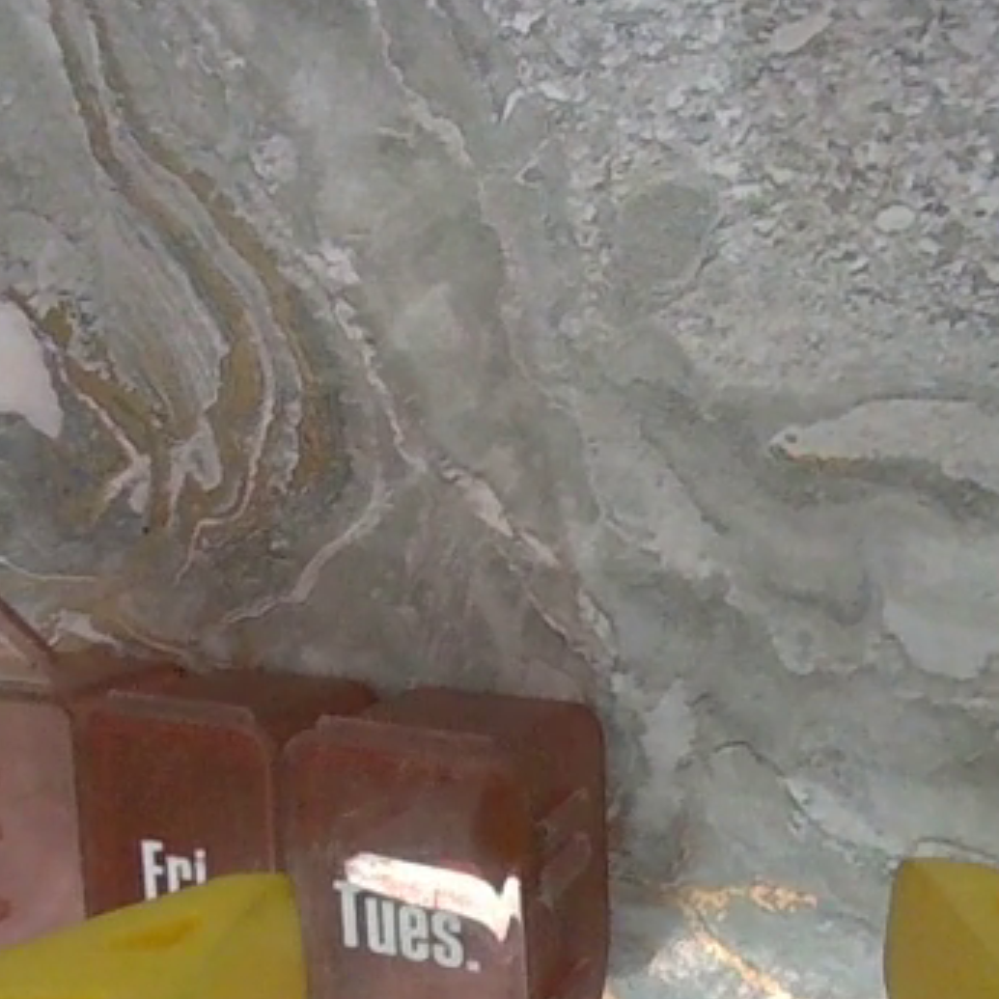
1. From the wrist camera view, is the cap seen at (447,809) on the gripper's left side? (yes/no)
Yes.
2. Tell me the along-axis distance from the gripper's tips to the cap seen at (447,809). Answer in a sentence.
In the pointing direction, the distance still to close between the jaws and the cap seen at (447,809) is 1.4 cm.
